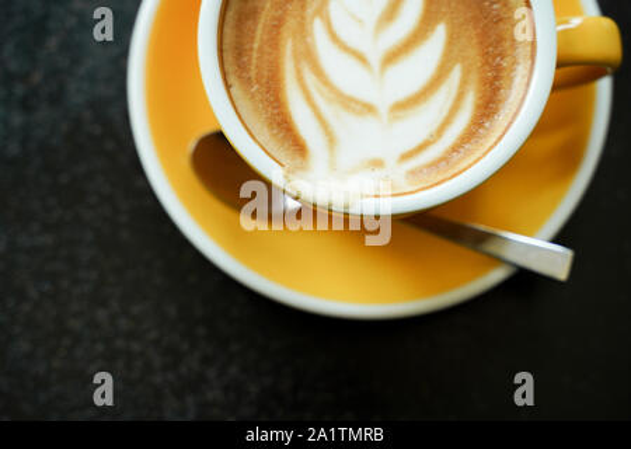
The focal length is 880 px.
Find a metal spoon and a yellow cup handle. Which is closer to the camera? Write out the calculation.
Metal spoon: pixel (469, 236), depth ≈ 27.0 cm
Yellow cup handle: pixel (586, 49), depth ≈ 24.5 cm
Depths: 24.5 < 27.0
Answer: yellow cup handle
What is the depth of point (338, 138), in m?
0.253
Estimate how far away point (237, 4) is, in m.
0.250
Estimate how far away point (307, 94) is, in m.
0.253
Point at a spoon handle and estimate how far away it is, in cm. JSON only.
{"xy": [502, 246], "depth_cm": 26.7}
